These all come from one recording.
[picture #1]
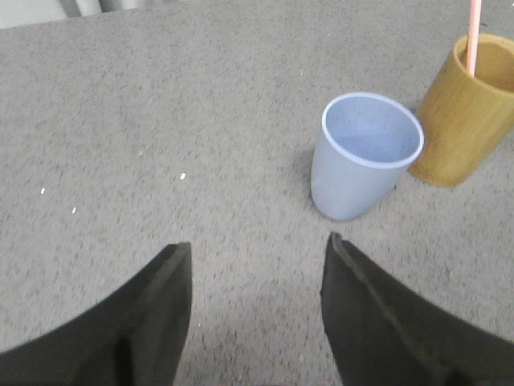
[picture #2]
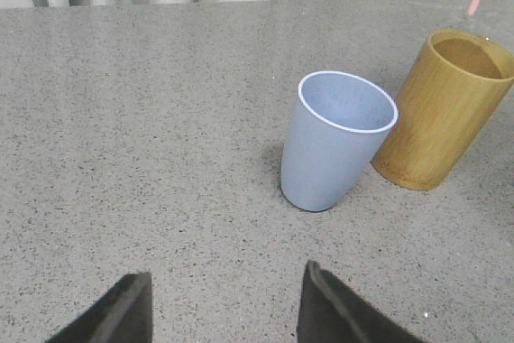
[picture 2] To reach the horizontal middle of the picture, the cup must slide left.
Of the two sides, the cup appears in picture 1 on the right.
